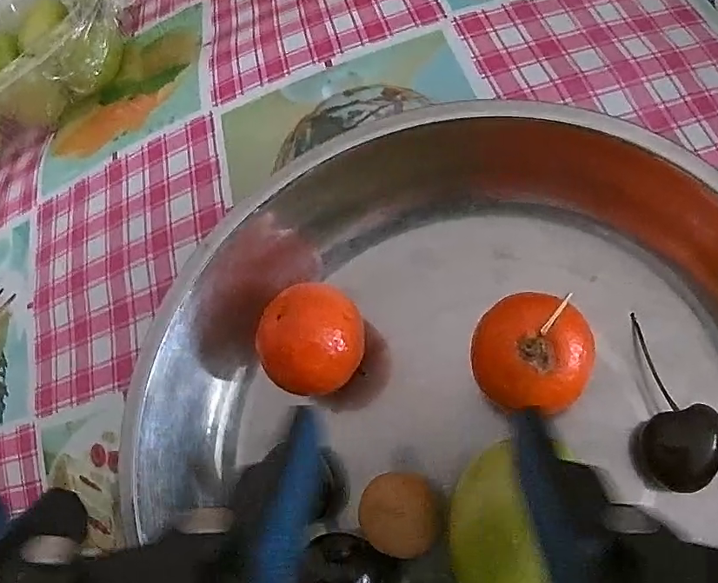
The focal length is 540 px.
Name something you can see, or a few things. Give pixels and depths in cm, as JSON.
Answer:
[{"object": "stemmed dark cherry", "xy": [682, 447], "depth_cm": 12.9}, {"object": "steel plate", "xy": [502, 243], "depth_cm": 18.3}, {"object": "small brown fruit", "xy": [400, 514], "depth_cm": 14.3}]

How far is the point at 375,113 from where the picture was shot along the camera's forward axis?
222 mm

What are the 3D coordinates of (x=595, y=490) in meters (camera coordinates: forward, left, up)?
(0.078, -0.039, -0.034)

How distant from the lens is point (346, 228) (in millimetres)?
193

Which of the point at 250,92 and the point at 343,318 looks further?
the point at 250,92

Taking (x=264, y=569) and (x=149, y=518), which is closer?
(x=264, y=569)

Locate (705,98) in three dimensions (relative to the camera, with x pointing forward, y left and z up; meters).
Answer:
(0.183, -0.147, 0.084)

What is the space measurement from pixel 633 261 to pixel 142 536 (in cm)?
19.0

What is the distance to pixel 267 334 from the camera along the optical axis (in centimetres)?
16.8

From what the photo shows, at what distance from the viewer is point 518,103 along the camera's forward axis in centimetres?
16.8

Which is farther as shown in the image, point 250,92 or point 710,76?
point 250,92

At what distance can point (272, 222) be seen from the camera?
0.604 feet

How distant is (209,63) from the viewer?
0.860 ft

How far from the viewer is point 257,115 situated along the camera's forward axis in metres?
0.239

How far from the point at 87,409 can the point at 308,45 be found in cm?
20.2

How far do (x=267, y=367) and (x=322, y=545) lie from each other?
0.192ft

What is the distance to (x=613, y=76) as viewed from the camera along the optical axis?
19.7 centimetres

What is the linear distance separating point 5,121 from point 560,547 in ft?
1.158
